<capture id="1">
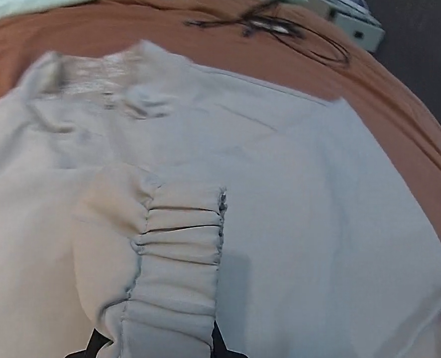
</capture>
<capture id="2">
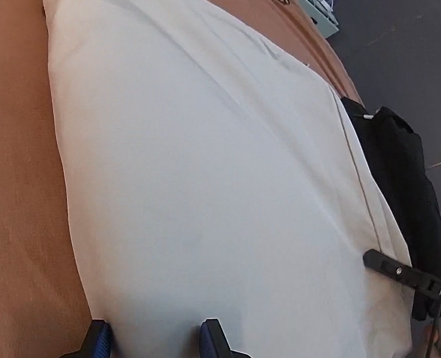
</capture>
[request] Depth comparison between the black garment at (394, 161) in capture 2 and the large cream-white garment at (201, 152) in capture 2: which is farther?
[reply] the black garment
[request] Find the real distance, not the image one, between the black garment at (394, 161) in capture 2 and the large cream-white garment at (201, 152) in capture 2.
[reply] 16.2 inches
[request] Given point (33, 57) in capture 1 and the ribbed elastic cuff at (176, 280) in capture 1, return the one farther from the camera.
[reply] point (33, 57) in capture 1
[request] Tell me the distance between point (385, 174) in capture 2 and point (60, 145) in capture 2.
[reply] 19.1 inches
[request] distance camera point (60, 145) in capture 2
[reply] 5.2 inches
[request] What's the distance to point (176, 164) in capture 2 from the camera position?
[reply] 6.0 inches
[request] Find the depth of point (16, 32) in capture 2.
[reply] 6.2 inches
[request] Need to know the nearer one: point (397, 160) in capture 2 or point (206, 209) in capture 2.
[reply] point (206, 209) in capture 2
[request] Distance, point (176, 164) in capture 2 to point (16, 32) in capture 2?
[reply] 5.8 inches
